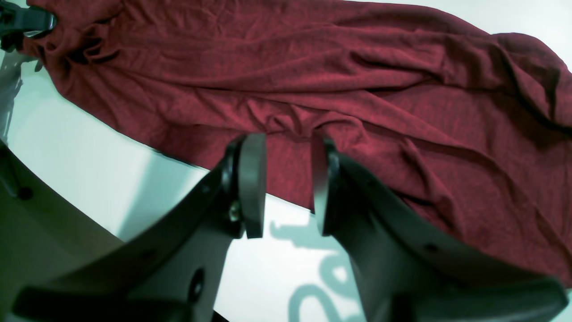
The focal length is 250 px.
Between the spot at pixel (x=446, y=150) and the spot at pixel (x=53, y=76), which is nearer the lens? Tell me briefly.
the spot at pixel (x=446, y=150)
Between the spot at pixel (x=102, y=162) and the spot at pixel (x=568, y=67), which is nearer the lens? Tell me briefly.
the spot at pixel (x=568, y=67)
Between the spot at pixel (x=7, y=127) and the spot at pixel (x=165, y=195), which is nearer the lens? Tell me briefly.
the spot at pixel (x=165, y=195)
